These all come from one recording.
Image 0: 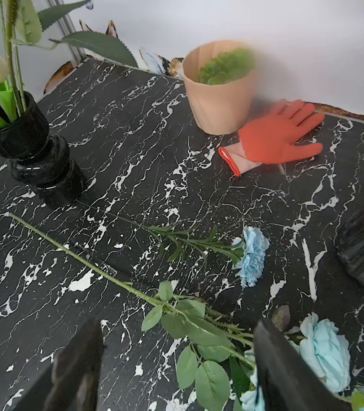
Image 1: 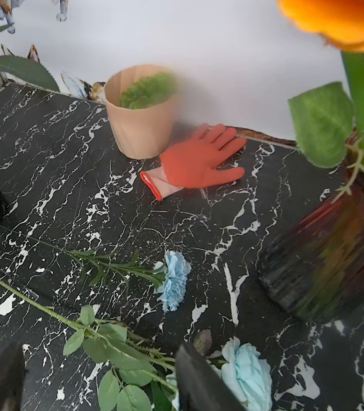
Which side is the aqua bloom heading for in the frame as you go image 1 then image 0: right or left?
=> right
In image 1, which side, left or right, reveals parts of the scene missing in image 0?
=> right
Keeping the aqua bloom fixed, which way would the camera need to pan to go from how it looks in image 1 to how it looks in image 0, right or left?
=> left
